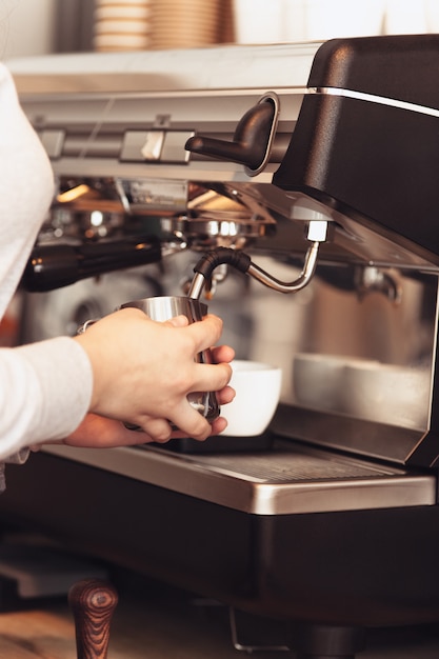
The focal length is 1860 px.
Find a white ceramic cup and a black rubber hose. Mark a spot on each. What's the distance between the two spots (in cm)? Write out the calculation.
White ceramic cup: pixel (252, 398), depth ~ 180.0 cm
Black rubber hose: pixel (222, 259), depth ~ 166.3 cm
Offset across the image ~ 13.3 cm
Depth offset = 180.0 - 166.3 = 13.7 cm
Distance = sqrt(offset across the image**2 + depth offset**2) = sqrt(13.3**2 + 13.7**2) = 19.1 cm
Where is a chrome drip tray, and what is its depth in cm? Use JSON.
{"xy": [268, 477], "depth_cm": 168.0}
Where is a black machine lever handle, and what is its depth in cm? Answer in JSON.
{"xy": [243, 138], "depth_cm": 165.3}
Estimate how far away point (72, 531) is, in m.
1.877
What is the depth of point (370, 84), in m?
1.599
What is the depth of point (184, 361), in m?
1.399
